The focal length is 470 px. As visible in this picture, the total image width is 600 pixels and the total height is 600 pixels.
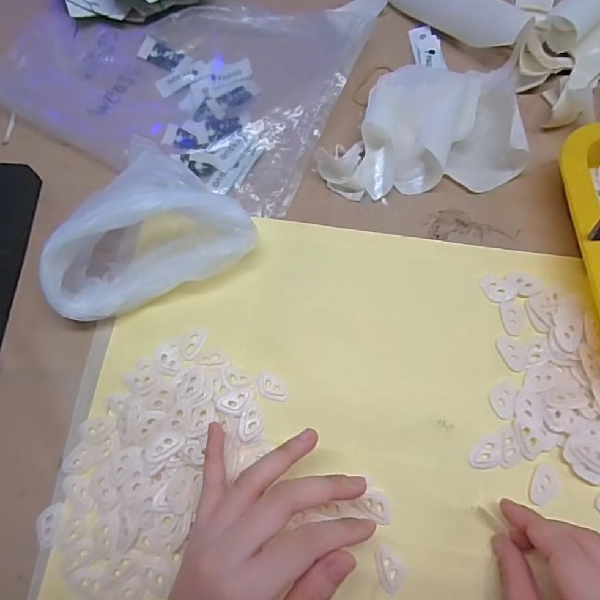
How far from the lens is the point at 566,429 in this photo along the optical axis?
30.6 cm

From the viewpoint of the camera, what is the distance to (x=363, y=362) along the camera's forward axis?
0.333m

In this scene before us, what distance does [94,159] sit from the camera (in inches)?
14.89

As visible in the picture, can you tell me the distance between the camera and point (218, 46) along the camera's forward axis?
15.84 inches

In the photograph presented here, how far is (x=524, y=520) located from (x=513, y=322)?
13.1cm

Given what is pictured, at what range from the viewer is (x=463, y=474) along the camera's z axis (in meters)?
0.306

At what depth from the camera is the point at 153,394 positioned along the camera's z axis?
319mm

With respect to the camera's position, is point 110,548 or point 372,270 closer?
point 110,548

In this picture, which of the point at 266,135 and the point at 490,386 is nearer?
the point at 490,386

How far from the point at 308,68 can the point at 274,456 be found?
12.08 inches

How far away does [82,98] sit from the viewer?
393 mm

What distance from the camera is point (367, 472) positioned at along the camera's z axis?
0.310 meters

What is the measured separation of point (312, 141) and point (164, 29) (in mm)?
176

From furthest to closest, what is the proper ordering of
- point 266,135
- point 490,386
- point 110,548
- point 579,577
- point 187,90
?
point 187,90 > point 266,135 > point 490,386 > point 110,548 > point 579,577

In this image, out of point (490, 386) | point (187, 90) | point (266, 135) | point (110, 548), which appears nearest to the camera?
point (110, 548)

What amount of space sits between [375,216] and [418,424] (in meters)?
0.157

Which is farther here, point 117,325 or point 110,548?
point 117,325

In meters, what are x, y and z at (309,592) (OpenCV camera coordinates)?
(0.005, 0.142, 0.233)

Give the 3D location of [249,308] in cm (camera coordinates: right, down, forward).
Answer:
(-3.7, 0.6, 34.0)

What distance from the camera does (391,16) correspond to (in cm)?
42.3

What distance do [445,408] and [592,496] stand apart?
0.101 metres

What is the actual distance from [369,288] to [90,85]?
0.296m

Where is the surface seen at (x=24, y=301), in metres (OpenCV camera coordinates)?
(-0.202, 0.001, 0.345)
